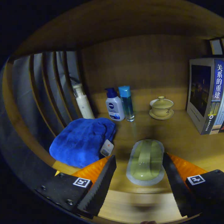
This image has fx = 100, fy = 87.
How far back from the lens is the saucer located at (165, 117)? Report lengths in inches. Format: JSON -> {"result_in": 12.4}
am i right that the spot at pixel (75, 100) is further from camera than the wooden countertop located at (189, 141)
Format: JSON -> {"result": true}
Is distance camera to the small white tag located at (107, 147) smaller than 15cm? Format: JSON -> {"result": false}
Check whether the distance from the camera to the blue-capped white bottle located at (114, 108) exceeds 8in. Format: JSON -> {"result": true}
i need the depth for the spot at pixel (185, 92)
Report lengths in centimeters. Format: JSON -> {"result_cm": 32.1}
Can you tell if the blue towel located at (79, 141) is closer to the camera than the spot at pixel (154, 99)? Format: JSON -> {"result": true}
